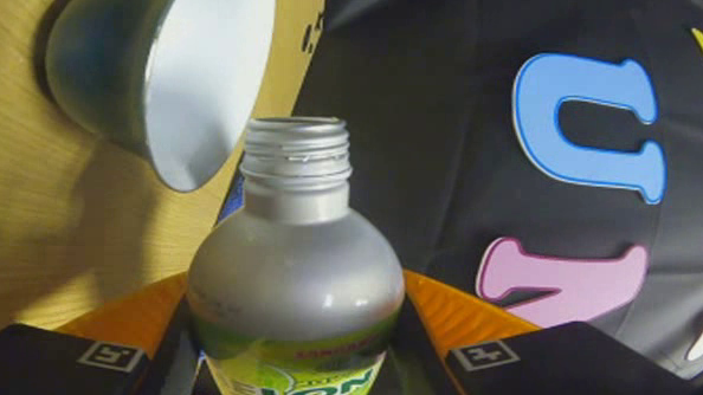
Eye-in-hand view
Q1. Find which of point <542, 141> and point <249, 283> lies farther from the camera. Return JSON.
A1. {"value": "point <542, 141>"}

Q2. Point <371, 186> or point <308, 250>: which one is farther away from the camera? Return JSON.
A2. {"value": "point <371, 186>"}

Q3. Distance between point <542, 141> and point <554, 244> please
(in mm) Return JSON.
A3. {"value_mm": 173}

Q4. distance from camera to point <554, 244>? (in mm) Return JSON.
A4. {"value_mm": 496}

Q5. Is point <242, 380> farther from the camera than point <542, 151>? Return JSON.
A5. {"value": false}

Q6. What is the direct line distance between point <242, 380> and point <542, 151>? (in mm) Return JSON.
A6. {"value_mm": 535}

